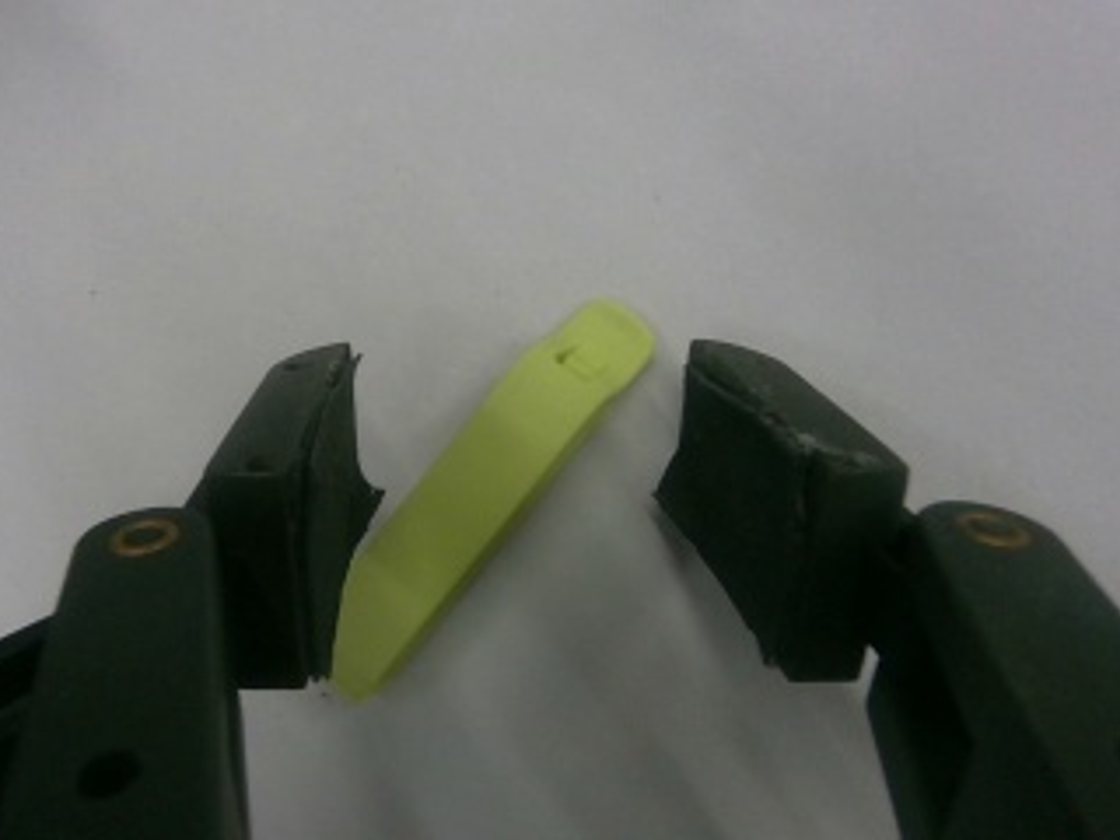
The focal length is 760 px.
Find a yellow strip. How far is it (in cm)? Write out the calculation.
Position in the image: (488, 477)
Endpoints: (438, 463), (514, 524)
Apparent size = sqrt((514 - 438)**2 + (524 - 463)**2) = 97 px
Real size ~ 1.4 cm
Depth = focal length * real size / apparent size = 760 * 1.4 / 97 = 11.0 cm
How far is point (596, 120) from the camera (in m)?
0.121
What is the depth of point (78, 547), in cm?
6.9
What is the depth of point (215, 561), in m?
0.067
